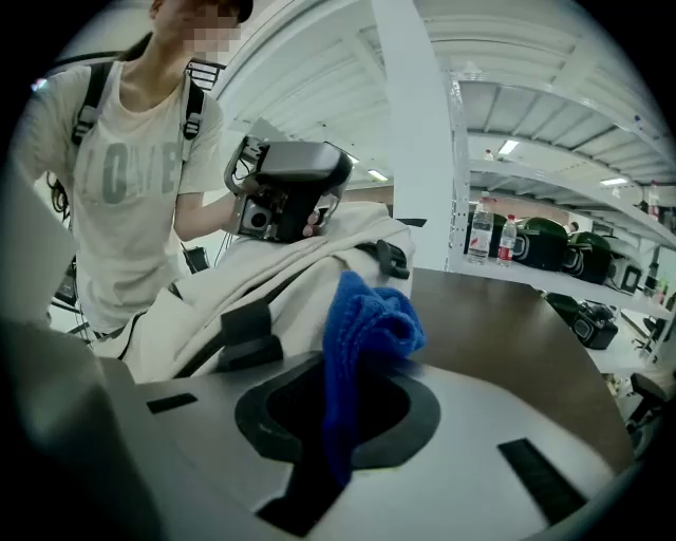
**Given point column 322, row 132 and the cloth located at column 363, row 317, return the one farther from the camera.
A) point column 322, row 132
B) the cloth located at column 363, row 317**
A

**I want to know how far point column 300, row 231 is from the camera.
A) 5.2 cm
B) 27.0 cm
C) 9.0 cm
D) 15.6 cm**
D

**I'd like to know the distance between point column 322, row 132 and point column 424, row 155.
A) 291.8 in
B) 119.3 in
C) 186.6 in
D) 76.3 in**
B

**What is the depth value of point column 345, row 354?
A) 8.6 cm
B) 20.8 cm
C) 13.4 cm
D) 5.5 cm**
A

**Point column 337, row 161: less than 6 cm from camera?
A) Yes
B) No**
B

